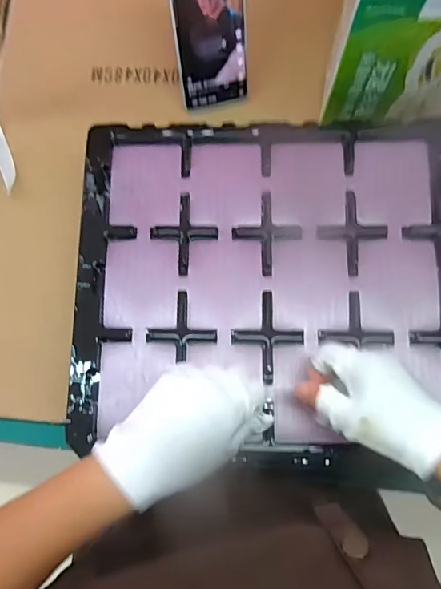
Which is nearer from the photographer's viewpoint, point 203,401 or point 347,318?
point 203,401

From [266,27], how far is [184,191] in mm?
236

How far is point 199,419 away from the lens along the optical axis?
0.345 m

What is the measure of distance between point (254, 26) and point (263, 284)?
1.050ft

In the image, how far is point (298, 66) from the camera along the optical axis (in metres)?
0.588

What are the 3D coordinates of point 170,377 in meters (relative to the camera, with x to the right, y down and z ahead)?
(-0.041, 0.069, 0.369)

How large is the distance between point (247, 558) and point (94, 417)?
192mm

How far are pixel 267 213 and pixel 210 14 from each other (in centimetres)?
22.7

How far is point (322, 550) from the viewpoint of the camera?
11.96 inches

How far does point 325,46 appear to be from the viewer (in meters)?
0.578

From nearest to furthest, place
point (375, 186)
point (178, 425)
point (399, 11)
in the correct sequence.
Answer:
point (178, 425) < point (399, 11) < point (375, 186)

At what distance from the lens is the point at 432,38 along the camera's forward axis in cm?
45.8

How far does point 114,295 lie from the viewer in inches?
17.84

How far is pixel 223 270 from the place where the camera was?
462mm

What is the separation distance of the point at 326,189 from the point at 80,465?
1.160 ft

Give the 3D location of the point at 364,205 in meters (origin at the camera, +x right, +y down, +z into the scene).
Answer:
(0.140, -0.084, 0.477)

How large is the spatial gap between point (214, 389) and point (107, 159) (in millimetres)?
274

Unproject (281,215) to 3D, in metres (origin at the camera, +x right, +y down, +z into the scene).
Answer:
(0.059, -0.076, 0.478)

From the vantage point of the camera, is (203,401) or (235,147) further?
(235,147)

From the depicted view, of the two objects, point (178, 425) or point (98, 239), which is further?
point (98, 239)

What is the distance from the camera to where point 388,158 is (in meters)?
0.490

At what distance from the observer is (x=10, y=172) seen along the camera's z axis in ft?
1.862

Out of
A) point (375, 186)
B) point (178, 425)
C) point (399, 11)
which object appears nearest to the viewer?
point (178, 425)
